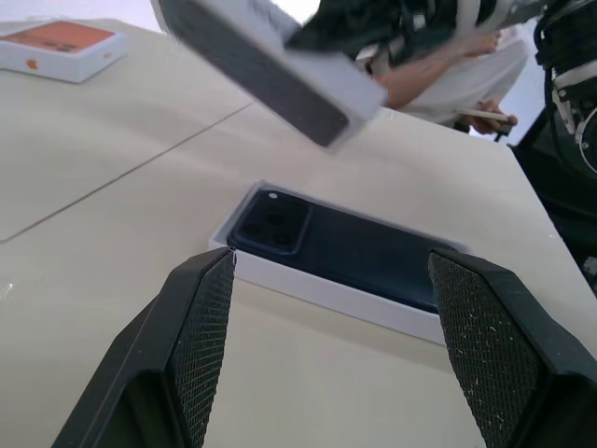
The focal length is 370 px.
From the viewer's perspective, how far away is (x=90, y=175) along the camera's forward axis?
27.6cm

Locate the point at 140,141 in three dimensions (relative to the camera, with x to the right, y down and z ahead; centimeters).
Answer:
(-14.5, -7.9, 33.6)

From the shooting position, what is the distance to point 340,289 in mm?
209

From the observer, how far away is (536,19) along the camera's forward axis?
25.3 cm

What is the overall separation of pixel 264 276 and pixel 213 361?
139 mm

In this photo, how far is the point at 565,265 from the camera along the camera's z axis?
339 millimetres

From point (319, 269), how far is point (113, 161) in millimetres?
201

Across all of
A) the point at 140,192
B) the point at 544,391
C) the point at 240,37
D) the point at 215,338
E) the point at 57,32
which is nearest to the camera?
the point at 544,391

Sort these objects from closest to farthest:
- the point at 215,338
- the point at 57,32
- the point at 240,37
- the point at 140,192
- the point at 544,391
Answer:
1. the point at 544,391
2. the point at 215,338
3. the point at 240,37
4. the point at 140,192
5. the point at 57,32

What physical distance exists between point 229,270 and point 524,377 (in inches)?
2.74

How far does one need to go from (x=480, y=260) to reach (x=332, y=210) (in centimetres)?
18.3

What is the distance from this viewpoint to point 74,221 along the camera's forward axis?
23.3 centimetres

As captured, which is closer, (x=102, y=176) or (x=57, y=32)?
(x=102, y=176)

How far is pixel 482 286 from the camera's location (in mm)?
76

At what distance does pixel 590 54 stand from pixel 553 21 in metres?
0.033

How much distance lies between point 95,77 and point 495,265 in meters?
0.500

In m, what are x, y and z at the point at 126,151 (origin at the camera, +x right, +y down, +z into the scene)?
(-0.149, -0.065, 0.316)

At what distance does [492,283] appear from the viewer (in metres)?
0.074

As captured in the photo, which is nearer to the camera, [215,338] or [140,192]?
[215,338]

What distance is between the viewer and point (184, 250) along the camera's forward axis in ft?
0.773

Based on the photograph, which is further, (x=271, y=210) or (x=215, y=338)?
(x=271, y=210)

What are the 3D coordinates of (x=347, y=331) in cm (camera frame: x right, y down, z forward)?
(2.8, 6.0, 21.2)

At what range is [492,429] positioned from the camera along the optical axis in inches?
2.74
